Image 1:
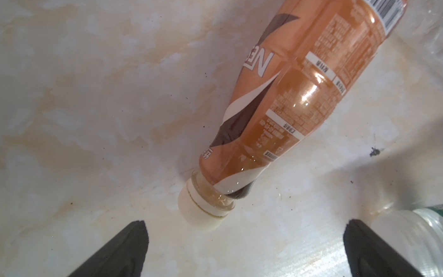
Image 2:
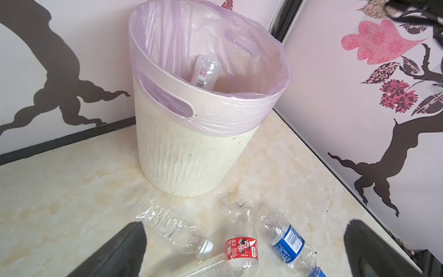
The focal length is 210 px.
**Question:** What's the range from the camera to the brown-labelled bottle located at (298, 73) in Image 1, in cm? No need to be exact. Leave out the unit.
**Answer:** 10

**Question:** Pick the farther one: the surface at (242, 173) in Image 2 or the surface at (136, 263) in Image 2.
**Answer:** surface at (242, 173) in Image 2

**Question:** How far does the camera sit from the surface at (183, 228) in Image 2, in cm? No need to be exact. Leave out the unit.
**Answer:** 45

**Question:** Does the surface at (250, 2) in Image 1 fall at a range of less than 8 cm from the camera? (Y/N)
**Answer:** N

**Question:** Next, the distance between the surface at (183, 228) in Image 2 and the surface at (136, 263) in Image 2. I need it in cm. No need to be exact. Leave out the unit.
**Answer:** 37

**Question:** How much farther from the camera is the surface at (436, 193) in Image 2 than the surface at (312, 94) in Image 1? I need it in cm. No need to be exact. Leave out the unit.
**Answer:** 42

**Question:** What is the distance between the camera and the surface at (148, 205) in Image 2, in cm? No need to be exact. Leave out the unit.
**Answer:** 46

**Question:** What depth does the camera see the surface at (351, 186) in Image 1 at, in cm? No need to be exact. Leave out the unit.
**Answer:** 15

